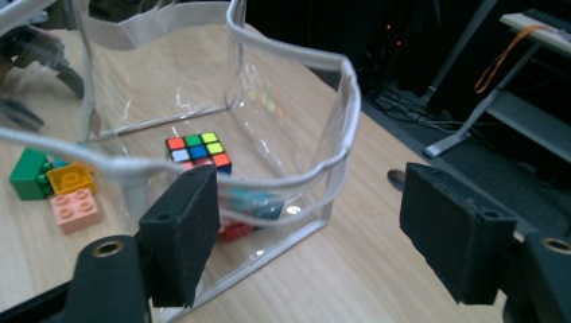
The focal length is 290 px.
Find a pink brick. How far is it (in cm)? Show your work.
Location: (74, 206)
Opposite edges: (70, 193), (82, 227)
Span in the image = sqrt((82 - 70)^2 + (227 - 193)^2) = 36 px
True span ≈ 3.6 cm
Depth = focal length * true span / span in the image = 290 * 3.6 / 36 = 29.0 cm
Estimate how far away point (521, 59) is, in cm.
146.3
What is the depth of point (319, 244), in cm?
33.2
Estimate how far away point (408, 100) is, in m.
2.05
